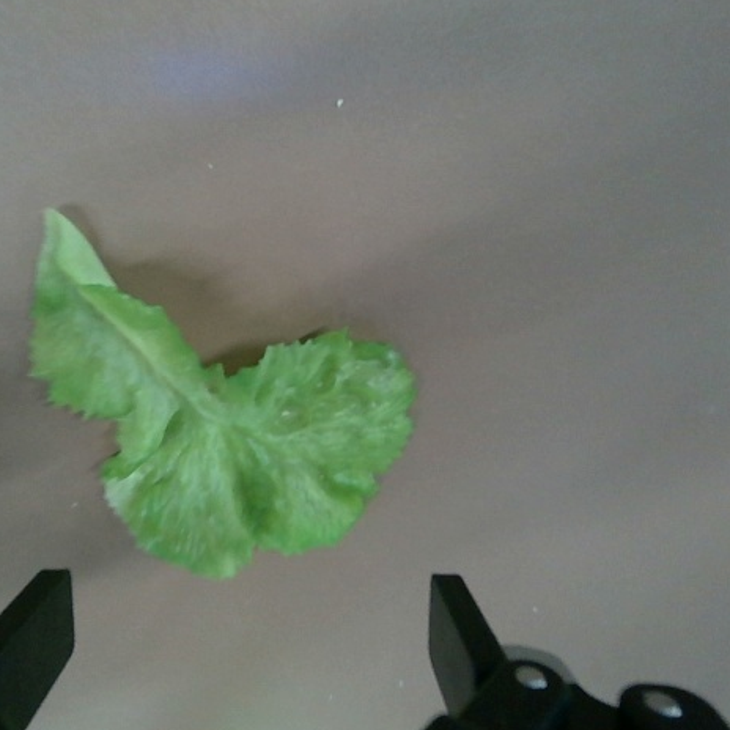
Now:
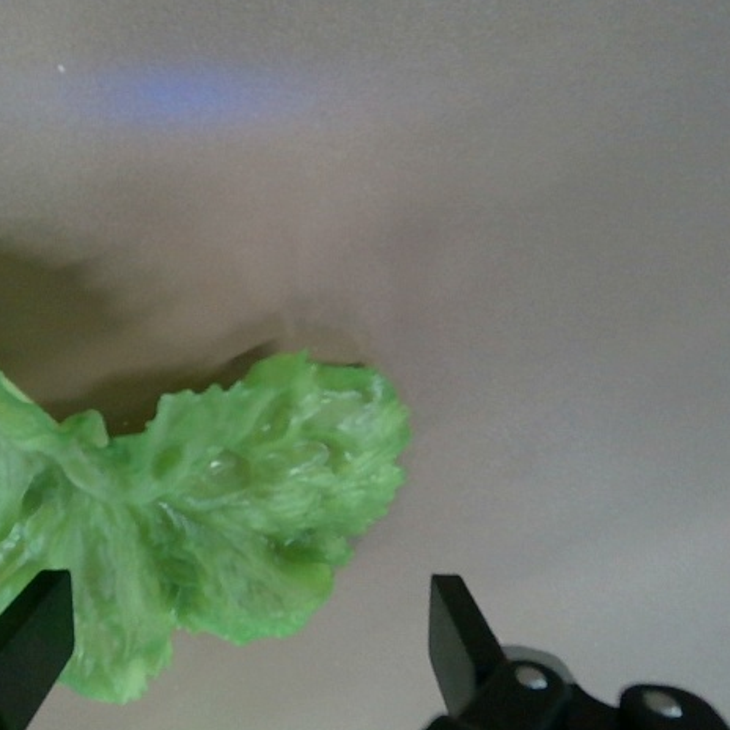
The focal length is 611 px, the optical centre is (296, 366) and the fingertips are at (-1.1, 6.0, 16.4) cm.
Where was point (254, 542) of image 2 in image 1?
[309, 471]
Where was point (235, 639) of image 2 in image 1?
[296, 545]
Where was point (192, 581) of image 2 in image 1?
[266, 501]
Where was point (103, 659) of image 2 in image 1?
[210, 544]
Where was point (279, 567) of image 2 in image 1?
[327, 491]
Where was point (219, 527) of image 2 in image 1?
[287, 456]
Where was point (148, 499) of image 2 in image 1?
[248, 424]
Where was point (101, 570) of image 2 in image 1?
[211, 479]
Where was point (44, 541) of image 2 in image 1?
[173, 463]
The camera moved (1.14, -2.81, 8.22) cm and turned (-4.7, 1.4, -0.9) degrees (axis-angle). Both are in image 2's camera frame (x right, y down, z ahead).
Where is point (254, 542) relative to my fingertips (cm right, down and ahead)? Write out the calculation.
Match in image 1: (309, 471)
Lens distortion: small
Without the rotation = (309, 471) rotated by (4.7, -1.4, 0.9) degrees = (293, 420)
Shift in y = 420 - 542 = -122 px
Pixels from centre = 420 - 366 = 54 px
Depth = (focal length * move down - pixels from centre * move ahead) / shift = (611 * (-2.81) - 54 * 8.22) / (-122) = (-1716.91 - 443.88) / (-122) = -2160.79 / (-122) = 17.7 cm
Right of the camera = (x - centre x) * depth / focal length = (254 - 296) * 17.7 / 611 = -1.2 cm
Down from the camera = (y - centre y) * depth / focal length = (542 - 366) * 17.7 / 611 = 5.1 cm
From the fingertips = (right, down, depth) - fingertips = (-1.2, 5.1, 17.7) - (-1.1, 6.0, 16.4) = (-0.1, -0.9, 1.3) cm
Is that point where the fingertips would close? maybe
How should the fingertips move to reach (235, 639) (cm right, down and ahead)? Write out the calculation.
Match in image 1: (296, 545)
Lens distortion: small
Without the rotation = (296, 545) rotated by (4.7, -1.4, 0.9) degrees = (279, 492)
Shift in y = 492 - 639 = -147 px
Pixels from centre = 492 - 366 = 126 px
Depth = (focal length * move down - pixels from centre * move ahead) / shift = (611 * (-2.81) - 126 * 8.22) / (-147) = (-1716.91 - 1035.72) / (-147) = -2752.63 / (-147) = 18.7 cm
Right of the camera = (x - centre x) * depth / focal length = (235 - 296) * 18.7 / 611 = -1.9 cm
Down from the camera = (y - centre y) * depth / focal length = (639 - 366) * 18.7 / 611 = 8.4 cm
From the fingertips = (right, down, depth) - fingertips = (-1.9, 8.4, 18.7) - (-1.1, 6.0, 16.4) = (-0.8, 2.4, 2.3) cm
Is that point where the fingertips would close? no
